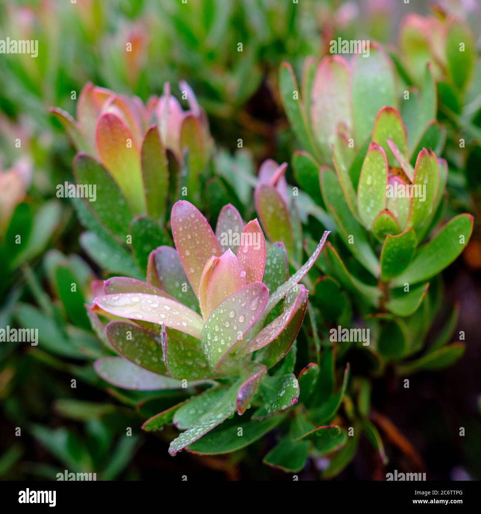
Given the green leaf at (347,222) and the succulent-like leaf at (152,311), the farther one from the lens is the green leaf.
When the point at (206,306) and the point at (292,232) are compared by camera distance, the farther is the point at (292,232).
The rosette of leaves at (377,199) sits 36.0 centimetres from the camera.
